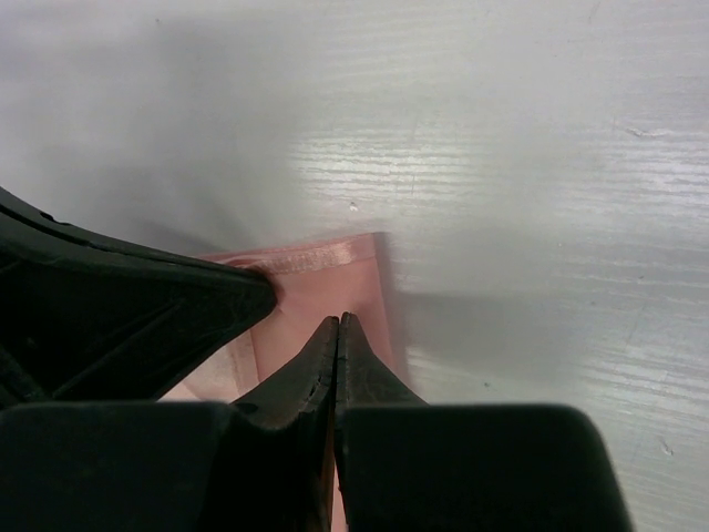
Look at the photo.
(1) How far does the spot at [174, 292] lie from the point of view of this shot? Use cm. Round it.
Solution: I'd estimate 15 centimeters.
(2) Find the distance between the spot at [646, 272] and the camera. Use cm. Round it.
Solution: The spot at [646, 272] sits about 14 centimeters away.
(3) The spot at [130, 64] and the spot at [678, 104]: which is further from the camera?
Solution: It would be the spot at [130, 64].
